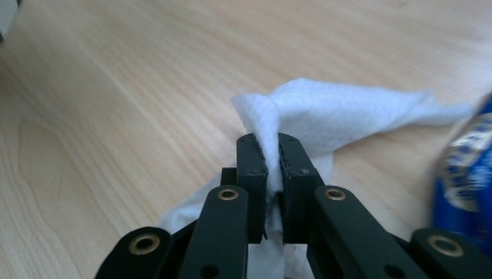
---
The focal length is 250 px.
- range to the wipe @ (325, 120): 9.8 cm
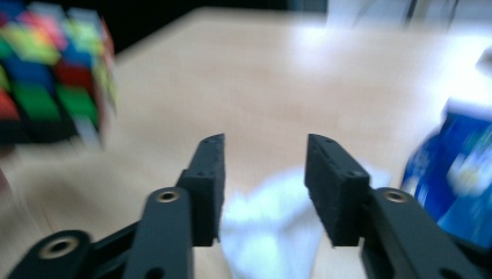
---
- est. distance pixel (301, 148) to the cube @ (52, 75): 18.9 cm
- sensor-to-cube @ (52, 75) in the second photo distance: 12.5 cm
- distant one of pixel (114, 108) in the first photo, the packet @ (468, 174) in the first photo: pixel (114, 108) in the first photo
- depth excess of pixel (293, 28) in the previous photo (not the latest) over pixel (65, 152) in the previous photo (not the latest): 3.0 cm
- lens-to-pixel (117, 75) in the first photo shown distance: 15.3 cm
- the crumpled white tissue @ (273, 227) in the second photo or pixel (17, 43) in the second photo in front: pixel (17, 43) in the second photo
